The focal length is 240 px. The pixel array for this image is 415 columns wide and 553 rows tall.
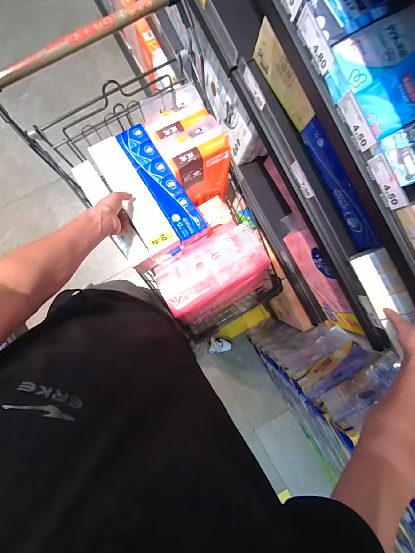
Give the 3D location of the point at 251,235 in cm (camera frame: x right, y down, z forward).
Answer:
(10.4, -9.6, 56.6)

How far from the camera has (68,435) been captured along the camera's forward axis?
0.496 feet

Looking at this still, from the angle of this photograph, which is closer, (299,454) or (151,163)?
(151,163)

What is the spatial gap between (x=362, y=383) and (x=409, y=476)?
32.8cm

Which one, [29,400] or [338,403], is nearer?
[29,400]

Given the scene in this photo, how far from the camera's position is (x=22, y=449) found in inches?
5.21

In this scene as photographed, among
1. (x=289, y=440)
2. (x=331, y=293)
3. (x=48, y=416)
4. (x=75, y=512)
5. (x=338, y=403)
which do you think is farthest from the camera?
(x=289, y=440)

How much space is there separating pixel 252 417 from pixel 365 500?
126.6 cm

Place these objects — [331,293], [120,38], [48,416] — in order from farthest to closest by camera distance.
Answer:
[120,38] → [331,293] → [48,416]

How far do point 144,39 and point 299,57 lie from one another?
916 mm

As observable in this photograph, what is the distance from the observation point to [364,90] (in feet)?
1.221

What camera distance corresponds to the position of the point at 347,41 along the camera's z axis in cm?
37.6

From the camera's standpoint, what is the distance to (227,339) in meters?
1.366

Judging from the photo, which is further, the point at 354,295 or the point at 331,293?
the point at 331,293

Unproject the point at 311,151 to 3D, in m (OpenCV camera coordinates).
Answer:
(0.252, -0.303, 0.584)

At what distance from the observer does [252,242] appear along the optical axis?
0.569 m

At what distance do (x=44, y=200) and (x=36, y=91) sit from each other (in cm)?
62.2

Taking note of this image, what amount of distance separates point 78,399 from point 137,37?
1.373m

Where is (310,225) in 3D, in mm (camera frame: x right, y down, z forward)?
(266, -130, 621)

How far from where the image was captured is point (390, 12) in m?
0.358

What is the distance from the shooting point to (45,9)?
4.403ft

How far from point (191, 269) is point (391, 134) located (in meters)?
0.433

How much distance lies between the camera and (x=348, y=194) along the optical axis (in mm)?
553
